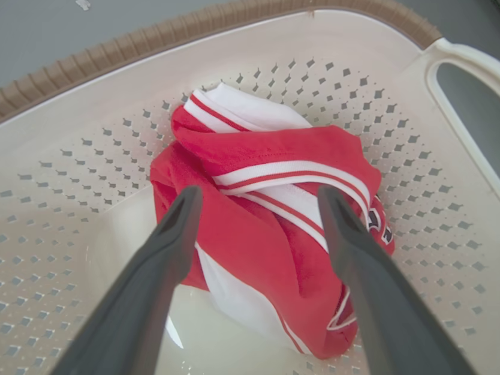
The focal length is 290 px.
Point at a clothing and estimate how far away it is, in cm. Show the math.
Location: (272, 215)
Opposite edges: (225, 313), (309, 124)
Size in pixels = √((309 - 225)² + (313 - 124)²) = 207 px
Physical size ≈ 13.1 cm
Depth = focal length · physical size / size in pixels = 290 · 13.1 / 207 = 18.4 cm
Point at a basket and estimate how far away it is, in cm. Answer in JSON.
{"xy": [62, 173], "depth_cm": 16.9}
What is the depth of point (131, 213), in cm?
23.3
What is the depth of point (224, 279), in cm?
17.3
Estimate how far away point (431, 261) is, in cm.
20.0
